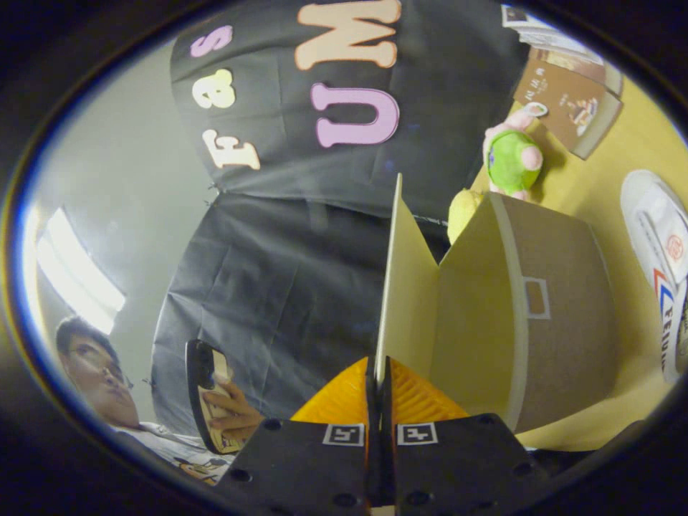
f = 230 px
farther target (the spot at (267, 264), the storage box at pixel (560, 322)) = The spot at (267, 264).
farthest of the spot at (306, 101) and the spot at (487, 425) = The spot at (306, 101).
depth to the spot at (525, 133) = 25.8 centimeters.
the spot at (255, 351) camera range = 80.2 centimeters.
